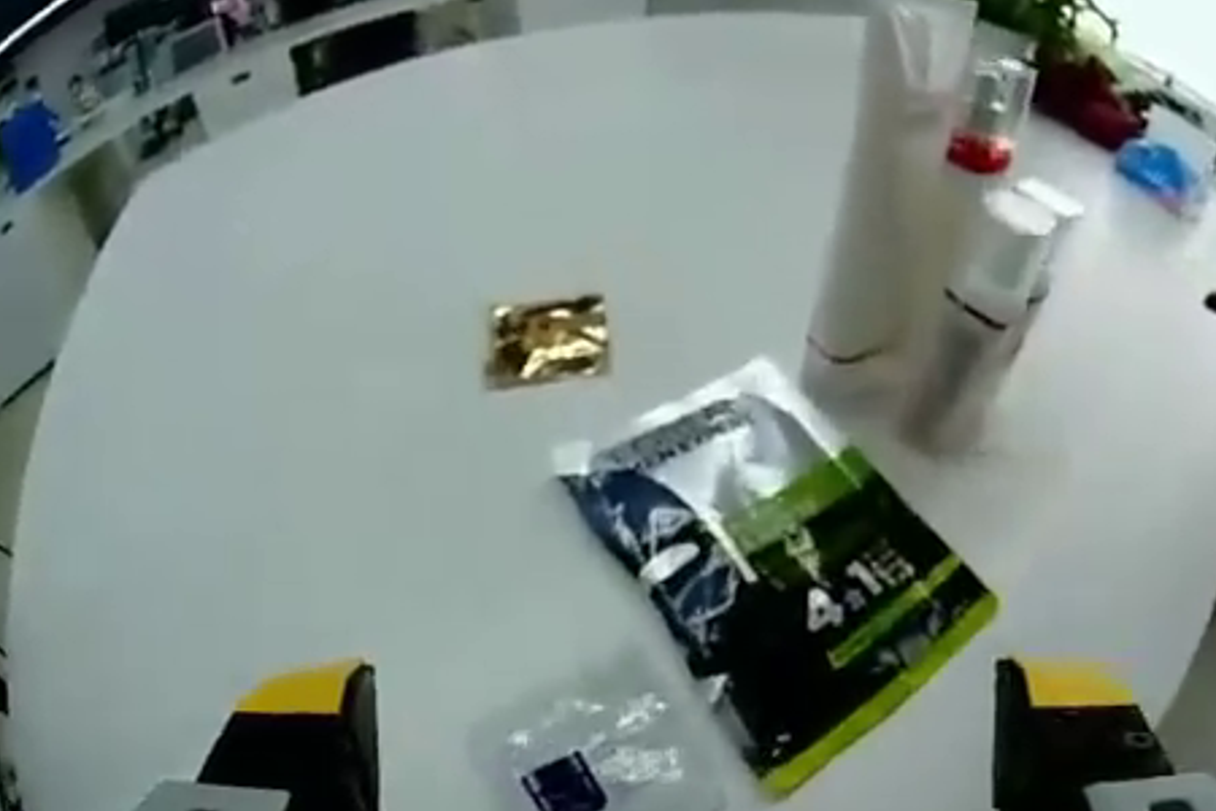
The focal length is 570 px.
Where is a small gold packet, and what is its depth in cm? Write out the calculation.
Position in the image: (544, 341)
Opposite edges: (490, 348), (605, 334)
Size in the image = √((605 − 490)² + (348 − 334)²) = 116 px
True size ≈ 6.1 cm
Distance from the camera = focal length × true size ÷ size in the image = 570 × 6.1 ÷ 116 = 30.0 cm
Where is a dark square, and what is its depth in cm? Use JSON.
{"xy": [563, 788], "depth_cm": 15.5}
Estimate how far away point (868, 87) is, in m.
0.15
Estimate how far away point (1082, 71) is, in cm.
64.5
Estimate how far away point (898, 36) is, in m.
0.13
